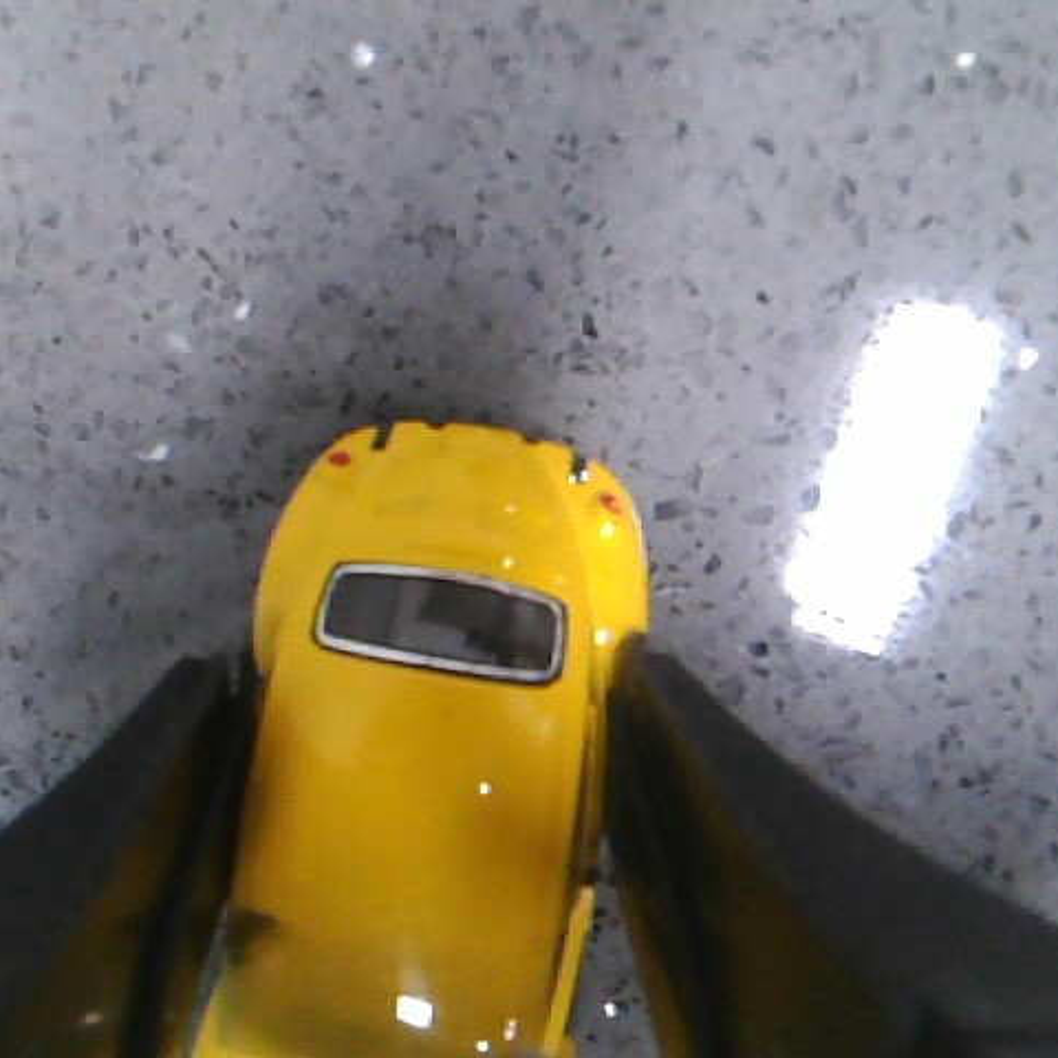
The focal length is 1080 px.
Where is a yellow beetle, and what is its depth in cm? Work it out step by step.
Pixel: (452, 583)
Edge pixels: (261, 729), (599, 776)
Apparent size = √((599 - 261)² + (776 - 729)²) = 341 px
Actual size ≈ 3.6 cm
Distance from the camera = focal length · actual size / apparent size = 1080 · 3.6 / 341 = 11.4 cm
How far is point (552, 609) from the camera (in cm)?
11.1
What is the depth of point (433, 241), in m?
0.145
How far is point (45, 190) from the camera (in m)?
0.155
